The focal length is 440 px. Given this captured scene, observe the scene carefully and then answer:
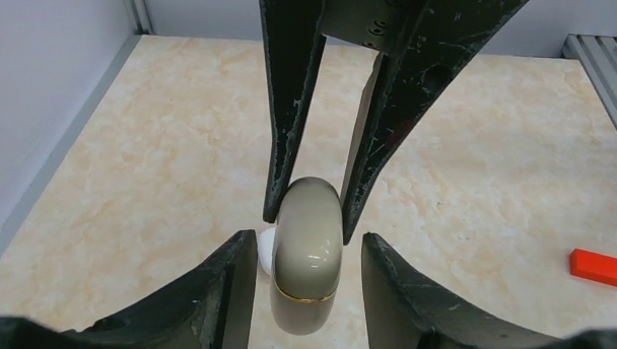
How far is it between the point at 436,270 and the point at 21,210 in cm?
46.6

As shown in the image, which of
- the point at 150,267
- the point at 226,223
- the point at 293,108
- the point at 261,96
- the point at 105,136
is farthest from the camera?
the point at 261,96

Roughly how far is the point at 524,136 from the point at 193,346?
0.590 m

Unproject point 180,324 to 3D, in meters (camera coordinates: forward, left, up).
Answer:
(0.072, 0.022, -0.025)

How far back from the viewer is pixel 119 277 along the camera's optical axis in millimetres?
430

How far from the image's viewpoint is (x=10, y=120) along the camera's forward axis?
0.503 meters

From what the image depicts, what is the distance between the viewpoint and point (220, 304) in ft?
0.296

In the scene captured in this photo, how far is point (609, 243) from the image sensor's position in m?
0.460

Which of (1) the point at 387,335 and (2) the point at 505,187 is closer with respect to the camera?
(1) the point at 387,335

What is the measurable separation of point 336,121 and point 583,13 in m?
0.461

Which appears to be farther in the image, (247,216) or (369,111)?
(247,216)

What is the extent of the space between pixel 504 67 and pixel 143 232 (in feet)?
1.870

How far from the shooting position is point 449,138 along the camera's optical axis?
570 mm

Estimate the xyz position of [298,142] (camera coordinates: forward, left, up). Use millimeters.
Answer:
(146, 3, 10)

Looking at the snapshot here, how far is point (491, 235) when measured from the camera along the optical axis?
46.8 centimetres

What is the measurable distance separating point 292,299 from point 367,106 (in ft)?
0.220

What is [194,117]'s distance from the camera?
594 mm

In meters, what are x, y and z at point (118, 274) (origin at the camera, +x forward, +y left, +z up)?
(0.433, 0.191, -0.100)

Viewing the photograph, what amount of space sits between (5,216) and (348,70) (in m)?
0.488

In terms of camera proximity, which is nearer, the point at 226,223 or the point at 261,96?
the point at 226,223

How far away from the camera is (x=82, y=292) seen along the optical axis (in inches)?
16.52

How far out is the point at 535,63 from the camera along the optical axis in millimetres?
686

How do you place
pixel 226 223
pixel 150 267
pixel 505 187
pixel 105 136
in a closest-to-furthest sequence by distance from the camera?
pixel 150 267 → pixel 226 223 → pixel 505 187 → pixel 105 136
